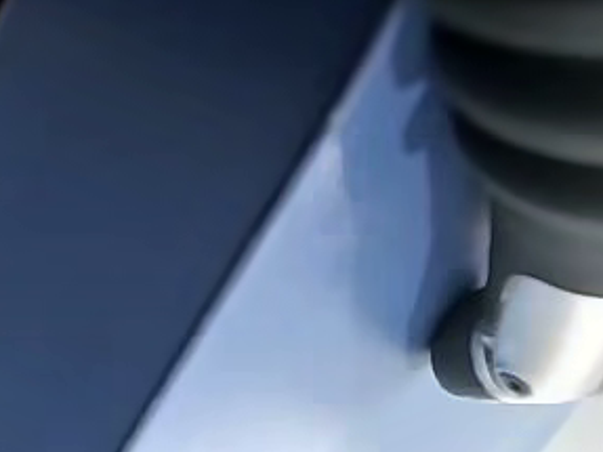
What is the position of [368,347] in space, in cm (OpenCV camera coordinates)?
(1.0, 1.8, 9.6)

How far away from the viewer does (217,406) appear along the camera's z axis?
74mm

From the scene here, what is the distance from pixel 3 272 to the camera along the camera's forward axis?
73 mm

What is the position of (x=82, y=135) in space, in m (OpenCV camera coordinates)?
(-0.024, -0.010, 0.072)

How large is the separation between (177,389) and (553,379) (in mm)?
59

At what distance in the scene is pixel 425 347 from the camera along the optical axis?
11.2 centimetres

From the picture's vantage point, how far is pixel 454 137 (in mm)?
81

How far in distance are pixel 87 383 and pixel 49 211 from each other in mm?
20

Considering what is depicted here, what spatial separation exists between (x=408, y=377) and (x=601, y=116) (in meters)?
0.061

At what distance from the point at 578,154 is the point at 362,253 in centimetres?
2.3

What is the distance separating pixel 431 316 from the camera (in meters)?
0.107

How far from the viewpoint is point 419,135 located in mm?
75

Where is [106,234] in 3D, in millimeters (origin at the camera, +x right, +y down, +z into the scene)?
(-21, 1, 70)

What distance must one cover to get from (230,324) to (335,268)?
1.6cm

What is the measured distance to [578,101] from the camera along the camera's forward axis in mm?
64

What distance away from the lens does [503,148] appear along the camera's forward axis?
0.243 ft

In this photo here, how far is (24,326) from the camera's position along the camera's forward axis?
0.235 feet

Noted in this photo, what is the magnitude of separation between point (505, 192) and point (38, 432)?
0.058 m
